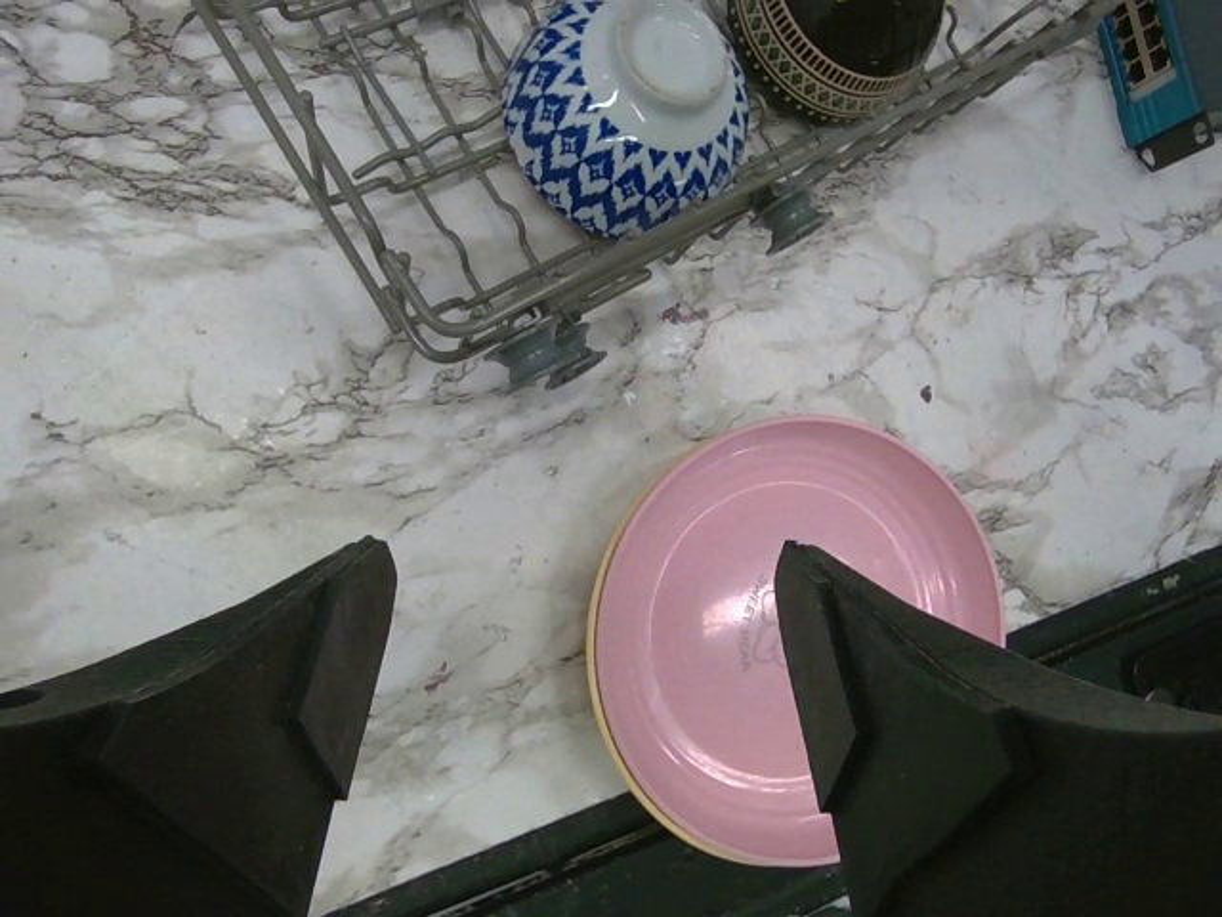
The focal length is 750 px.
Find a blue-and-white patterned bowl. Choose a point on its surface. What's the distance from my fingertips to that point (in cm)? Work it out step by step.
Where the fingertips would meet: at (583, 563), depth ≈ 14.9 cm
Blue-and-white patterned bowl: at (625, 90), depth ≈ 29.8 cm
Forward = object depth − fingertip depth = 29.8 − 14.9 = 14.9 cm
Right of the fingertips ≈ 1.0 cm
Down from the fingertips ≈ -17.0 cm
Distance = √(forward² + right² + down²) = √(14.9² + 1.0² + (-17.0)²) = 22.6 cm
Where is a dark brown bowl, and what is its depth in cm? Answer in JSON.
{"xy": [829, 58], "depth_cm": 34.9}
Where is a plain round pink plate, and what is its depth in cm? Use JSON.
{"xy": [690, 663], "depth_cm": 34.1}
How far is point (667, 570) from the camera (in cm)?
34.0
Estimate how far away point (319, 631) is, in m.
0.113
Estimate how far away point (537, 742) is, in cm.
33.0
